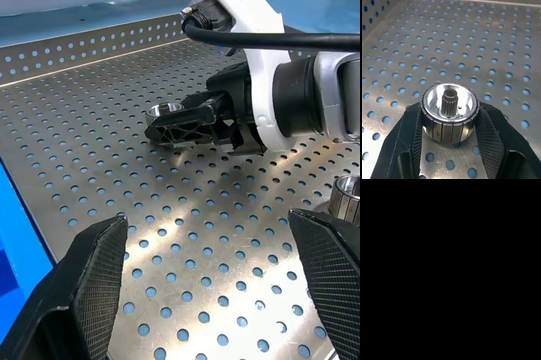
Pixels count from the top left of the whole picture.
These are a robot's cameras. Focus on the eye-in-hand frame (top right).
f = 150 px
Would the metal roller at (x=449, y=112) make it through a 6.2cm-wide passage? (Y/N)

Y

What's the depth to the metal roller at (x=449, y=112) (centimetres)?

9.0

